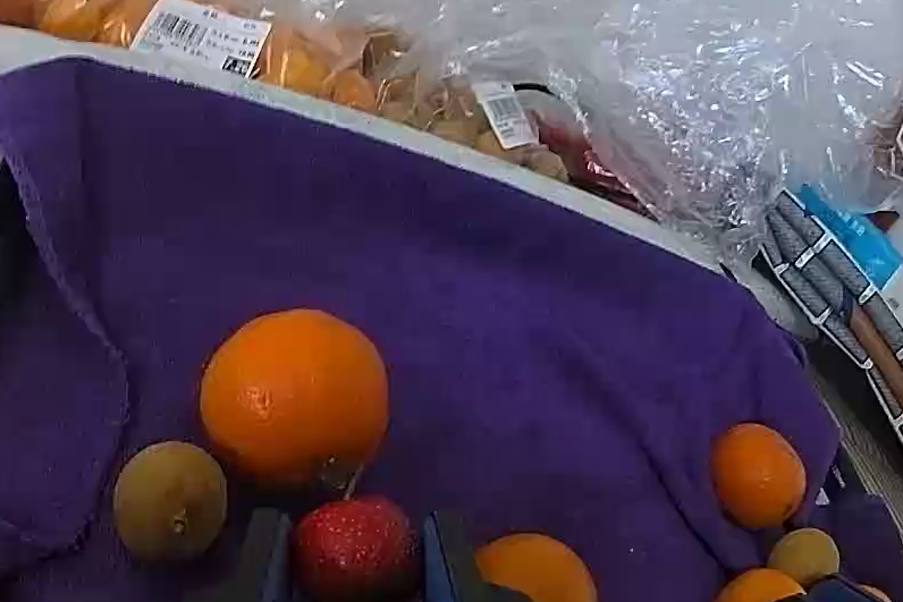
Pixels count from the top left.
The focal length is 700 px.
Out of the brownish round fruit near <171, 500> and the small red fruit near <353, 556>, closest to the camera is the small red fruit.
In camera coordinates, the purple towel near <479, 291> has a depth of 0.26 m.
